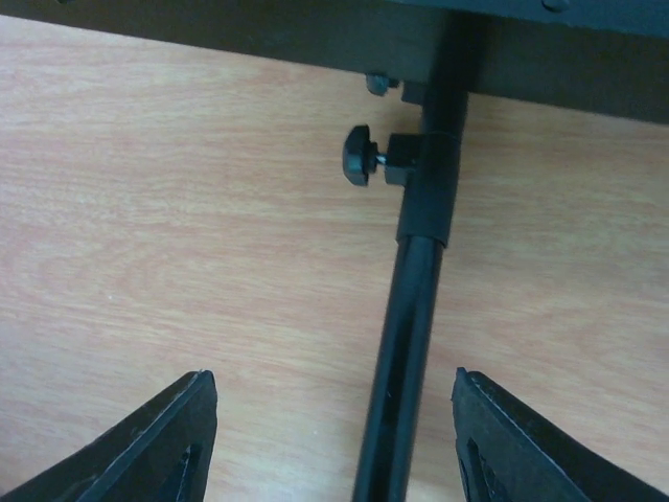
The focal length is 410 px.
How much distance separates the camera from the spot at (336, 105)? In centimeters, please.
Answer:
23.1 centimeters.
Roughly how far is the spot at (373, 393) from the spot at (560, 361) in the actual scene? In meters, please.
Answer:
My estimate is 0.094 meters.
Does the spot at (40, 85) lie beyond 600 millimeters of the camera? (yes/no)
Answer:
no
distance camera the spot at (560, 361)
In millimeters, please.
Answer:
I'd say 181 millimeters.
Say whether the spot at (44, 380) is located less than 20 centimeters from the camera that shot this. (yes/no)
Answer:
no
